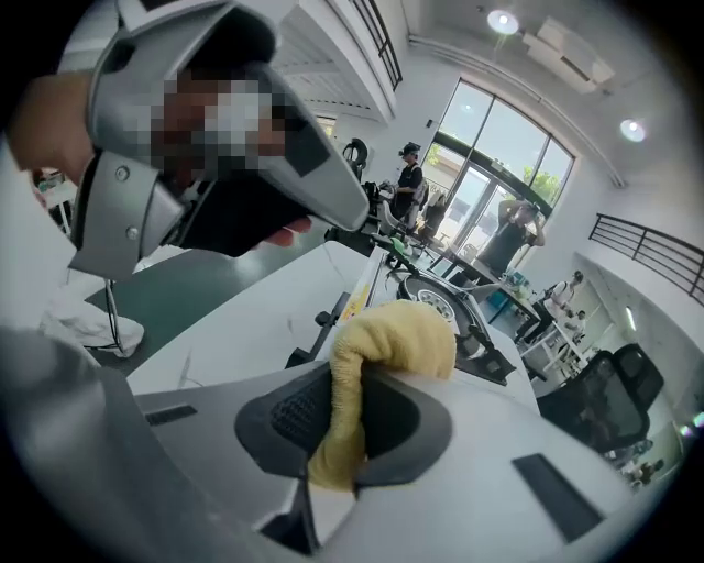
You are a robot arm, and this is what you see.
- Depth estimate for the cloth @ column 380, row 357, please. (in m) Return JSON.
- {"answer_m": 0.088}
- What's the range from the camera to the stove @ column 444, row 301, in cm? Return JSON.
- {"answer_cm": 25.5}
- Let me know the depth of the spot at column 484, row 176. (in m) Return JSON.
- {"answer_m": 2.919}
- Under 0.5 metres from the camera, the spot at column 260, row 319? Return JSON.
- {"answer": true}
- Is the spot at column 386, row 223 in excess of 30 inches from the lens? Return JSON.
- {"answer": true}
